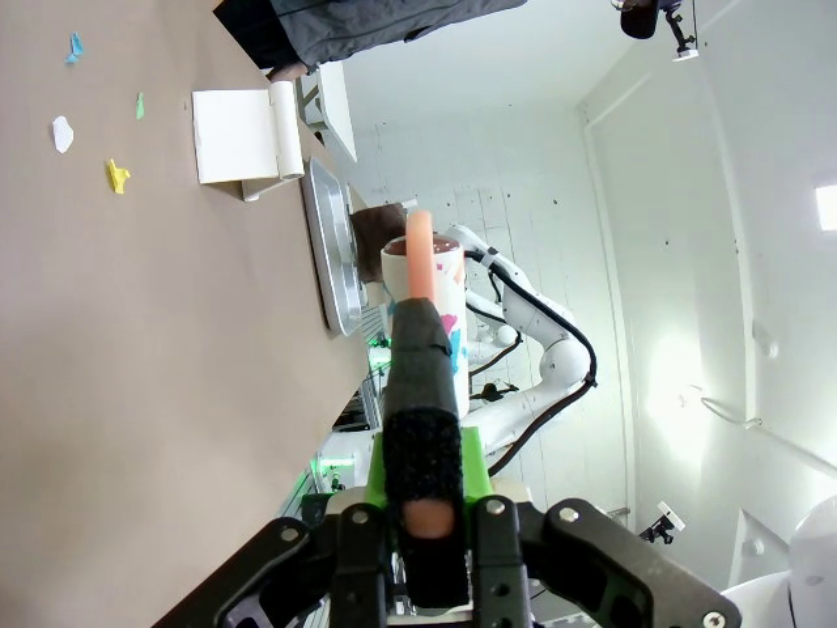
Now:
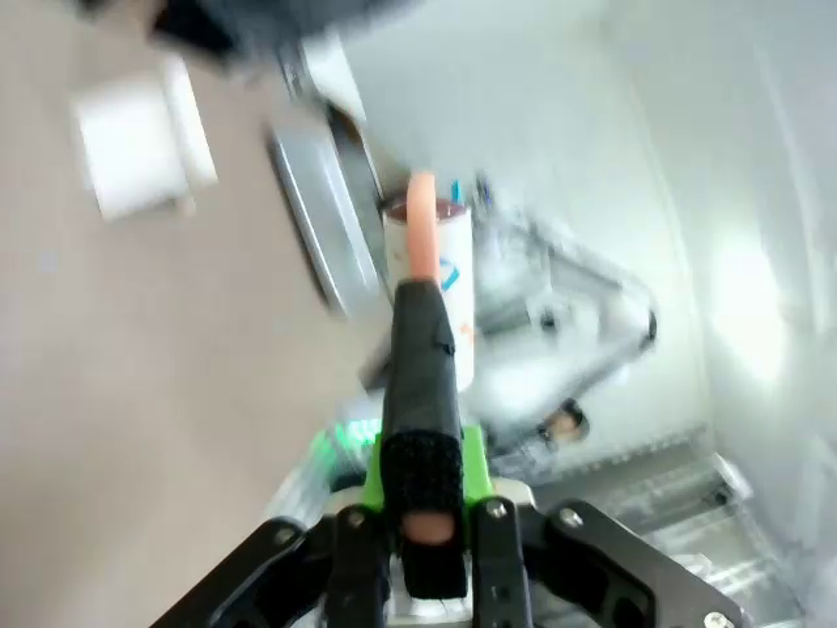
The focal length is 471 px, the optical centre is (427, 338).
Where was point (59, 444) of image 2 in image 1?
[158, 379]
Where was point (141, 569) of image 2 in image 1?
[201, 513]
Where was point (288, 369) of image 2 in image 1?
[302, 380]
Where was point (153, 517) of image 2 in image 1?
[212, 470]
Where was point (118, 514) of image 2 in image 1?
[190, 458]
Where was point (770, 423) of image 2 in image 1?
[700, 508]
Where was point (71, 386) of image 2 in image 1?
[171, 334]
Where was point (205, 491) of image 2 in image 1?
[247, 461]
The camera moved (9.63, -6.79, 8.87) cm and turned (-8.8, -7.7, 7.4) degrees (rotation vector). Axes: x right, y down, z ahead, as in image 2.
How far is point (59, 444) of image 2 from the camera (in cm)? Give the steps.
Same point in image 1: (158, 379)
Lens distortion: too large to triangulate
Depth by eye: about 24.6 cm
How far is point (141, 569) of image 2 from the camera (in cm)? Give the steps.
Same point in image 1: (201, 513)
Lens distortion: too large to triangulate
Depth by eye: about 27.8 cm
